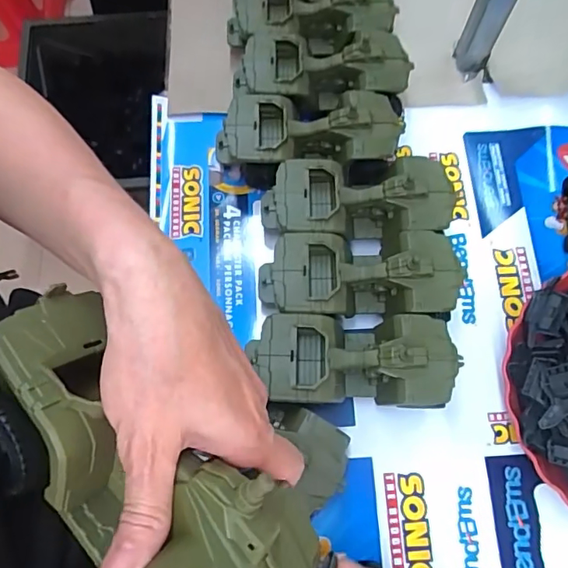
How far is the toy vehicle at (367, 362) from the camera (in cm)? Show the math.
Endpoints: (249, 359), (462, 362)
Actual size ≈ 19.8 cm
Apparent size = √((462 − 249)² + (362 − 359)²) = 213 px
Focal length ≈ 510 px
Depth = focal length × actual size ÷ apparent size = 510 × 19.8 ÷ 213 = 47.4 cm
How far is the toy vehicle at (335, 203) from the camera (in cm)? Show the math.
Endpoints: (261, 200), (454, 195)
Actual size ≈ 19.9 cm
Apparent size = √((454 − 261)² + (200 − 195)²) = 193 px
Depth = focal length × actual size ÷ apparent size = 510 × 19.9 ÷ 193 = 52.6 cm
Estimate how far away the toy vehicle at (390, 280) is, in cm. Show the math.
Endpoints: (258, 276), (464, 274)
Actual size ≈ 20.2 cm
Apparent size = √((464 − 258)² + (276 − 274)²) = 206 px
Depth = focal length × actual size ÷ apparent size = 510 × 20.2 ÷ 206 = 50.0 cm
